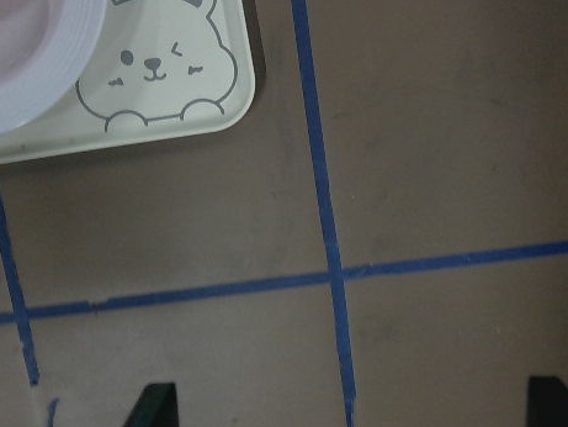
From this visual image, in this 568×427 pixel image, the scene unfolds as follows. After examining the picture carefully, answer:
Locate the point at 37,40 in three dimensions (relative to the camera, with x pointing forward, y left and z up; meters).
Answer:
(0.401, 0.172, 0.121)

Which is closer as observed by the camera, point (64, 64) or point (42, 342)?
point (64, 64)

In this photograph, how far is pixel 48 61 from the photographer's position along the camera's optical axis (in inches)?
15.82

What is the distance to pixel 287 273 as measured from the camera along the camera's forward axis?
1.413 ft

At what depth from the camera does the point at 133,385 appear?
454 mm

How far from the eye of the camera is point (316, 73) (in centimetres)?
39.7

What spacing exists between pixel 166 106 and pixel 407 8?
18.2 centimetres

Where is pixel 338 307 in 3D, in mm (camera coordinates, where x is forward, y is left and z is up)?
(435, -41, -71)

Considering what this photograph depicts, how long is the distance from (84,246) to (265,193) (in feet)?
0.461

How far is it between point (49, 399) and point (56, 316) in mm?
69

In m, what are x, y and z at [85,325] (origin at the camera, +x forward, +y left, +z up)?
(0.444, 0.150, -0.084)

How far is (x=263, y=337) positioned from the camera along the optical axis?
0.443 metres

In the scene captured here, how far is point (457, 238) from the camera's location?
0.418 meters

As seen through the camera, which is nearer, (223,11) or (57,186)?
(223,11)

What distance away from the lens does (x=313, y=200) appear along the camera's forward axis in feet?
1.370

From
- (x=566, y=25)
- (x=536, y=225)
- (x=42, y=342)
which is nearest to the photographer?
(x=566, y=25)

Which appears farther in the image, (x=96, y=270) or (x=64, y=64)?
(x=96, y=270)

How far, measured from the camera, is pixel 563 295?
1.386ft

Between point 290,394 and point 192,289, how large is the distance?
0.113 meters

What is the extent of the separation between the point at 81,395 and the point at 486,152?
358 mm

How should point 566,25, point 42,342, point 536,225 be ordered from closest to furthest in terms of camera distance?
point 566,25
point 536,225
point 42,342

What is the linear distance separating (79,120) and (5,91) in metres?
0.055

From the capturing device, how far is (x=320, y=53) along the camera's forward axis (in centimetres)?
39.4
